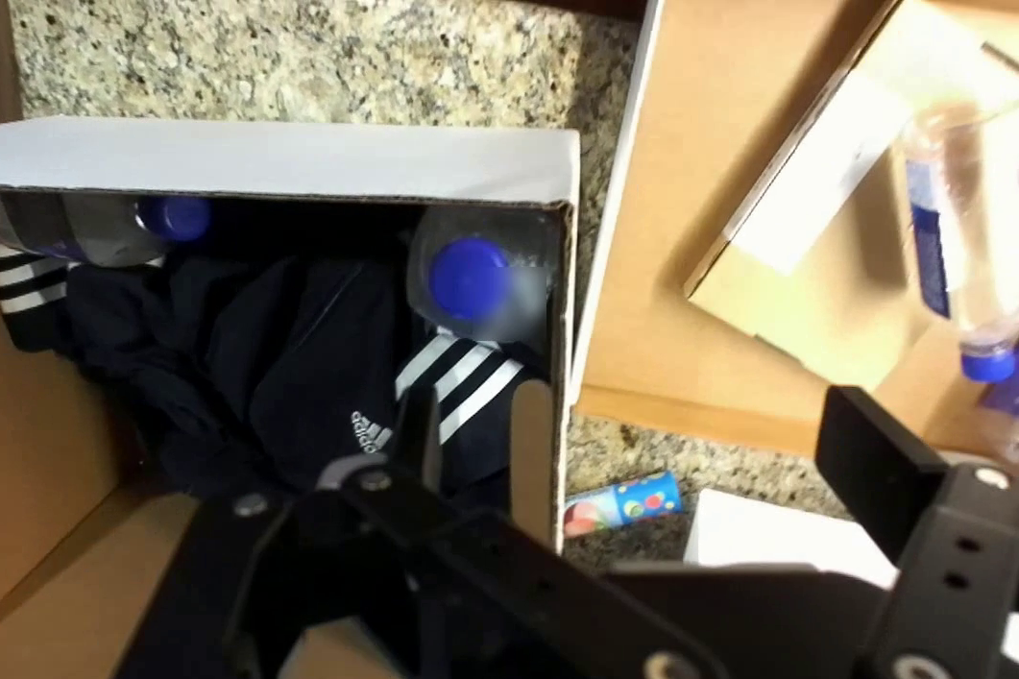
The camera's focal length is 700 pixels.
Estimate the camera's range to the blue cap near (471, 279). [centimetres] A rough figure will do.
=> 26 centimetres
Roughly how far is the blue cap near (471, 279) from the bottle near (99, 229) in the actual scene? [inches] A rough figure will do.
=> 9 inches
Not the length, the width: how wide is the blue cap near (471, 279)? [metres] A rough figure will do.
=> 0.03 metres
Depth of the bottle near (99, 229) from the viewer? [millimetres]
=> 375 millimetres
